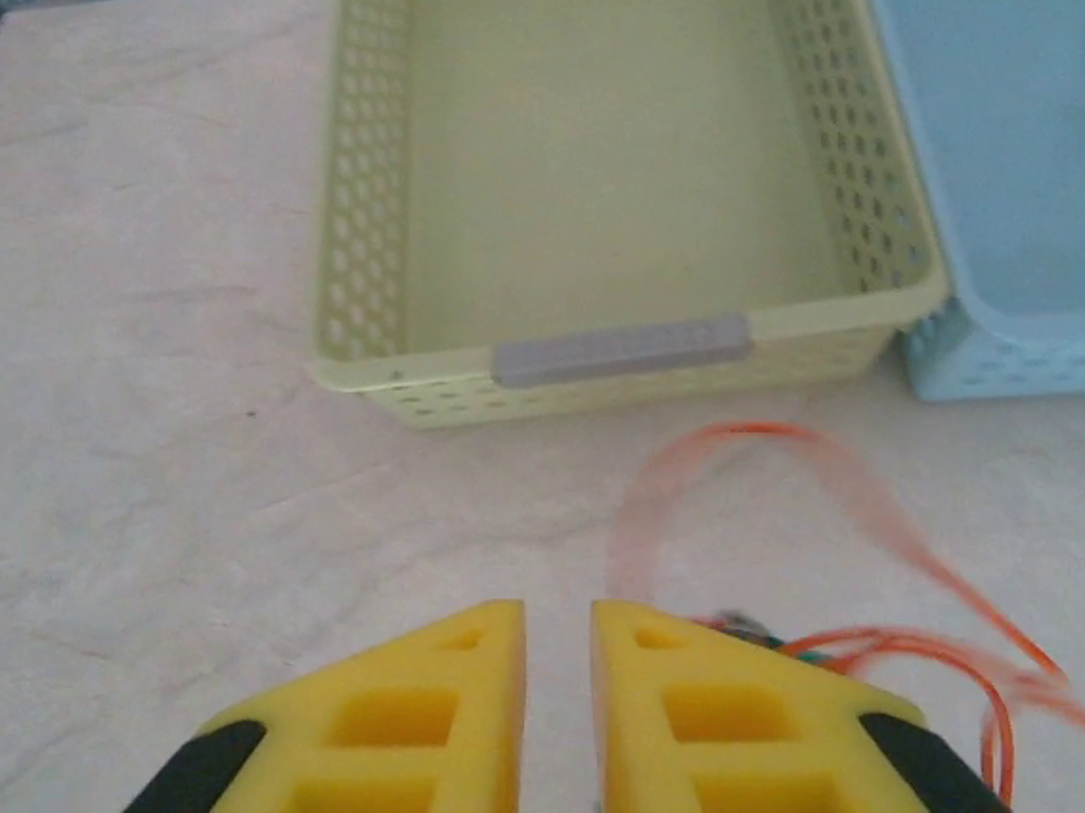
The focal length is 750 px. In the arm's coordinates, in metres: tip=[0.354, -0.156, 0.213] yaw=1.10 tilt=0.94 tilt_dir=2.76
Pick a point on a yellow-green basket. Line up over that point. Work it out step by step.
Yellow-green basket: at (362, 182)
Going straight down, the gripper lands at: (620, 707)
Offset right in the picture ~ -0.096 m
Offset up in the picture ~ 0.196 m
Picture right, in the arm's axes = (cos(yaw), sin(yaw)) = (cos(1.10), sin(1.10)) = (0.454, 0.891)
Picture up, in the arm's axes = (-sin(yaw), cos(yaw)) = (-0.891, 0.454)
Move = offset right * picture right + offset up * picture up = -0.096 * (0.454, 0.891) + 0.196 * (-0.891, 0.454) = (-0.218, 0.003) m
Target = tip + move = (0.354, -0.156) + (-0.218, 0.003) = (0.136, -0.153) m
Distance to move = sqrt((-0.218)**2 + 0.003**2) = 0.218 m
Lined up before the move (within 0.02 m)? 0.218 >= 0.02, so no
